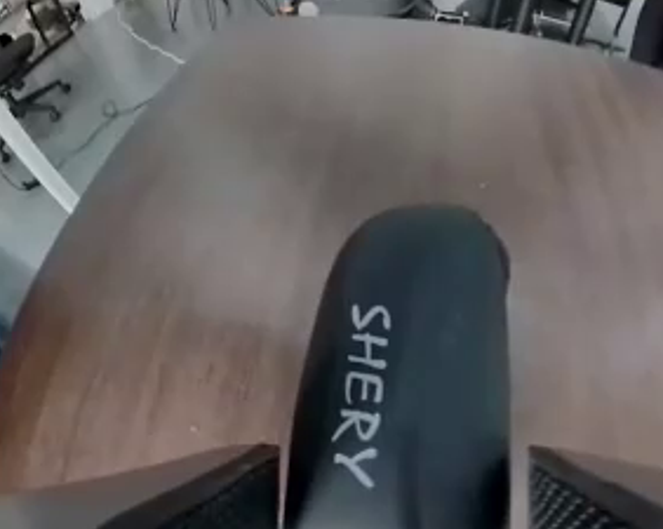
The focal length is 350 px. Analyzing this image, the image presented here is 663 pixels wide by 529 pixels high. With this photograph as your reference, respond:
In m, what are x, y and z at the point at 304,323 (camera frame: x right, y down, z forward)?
(-0.013, 0.027, 0.163)

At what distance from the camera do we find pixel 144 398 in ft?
0.501

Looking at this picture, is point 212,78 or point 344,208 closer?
point 344,208

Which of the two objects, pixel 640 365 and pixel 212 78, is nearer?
pixel 640 365

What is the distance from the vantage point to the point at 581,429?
4.72 inches

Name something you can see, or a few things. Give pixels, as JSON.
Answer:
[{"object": "black oblong case", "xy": [405, 396]}]

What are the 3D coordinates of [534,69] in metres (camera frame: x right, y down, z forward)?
(0.175, -0.178, 0.260)

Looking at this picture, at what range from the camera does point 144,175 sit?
0.229 meters

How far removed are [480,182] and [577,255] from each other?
0.071 meters

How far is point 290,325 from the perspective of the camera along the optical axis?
16.3cm

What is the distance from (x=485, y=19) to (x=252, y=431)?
95.01 inches

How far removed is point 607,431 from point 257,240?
0.642ft

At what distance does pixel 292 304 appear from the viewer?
0.169 metres

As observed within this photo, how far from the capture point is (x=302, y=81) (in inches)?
10.57

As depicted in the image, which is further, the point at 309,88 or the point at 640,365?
the point at 309,88

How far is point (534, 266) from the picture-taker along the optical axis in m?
0.163

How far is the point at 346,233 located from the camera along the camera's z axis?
7.34 inches

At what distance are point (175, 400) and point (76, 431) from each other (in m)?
0.057
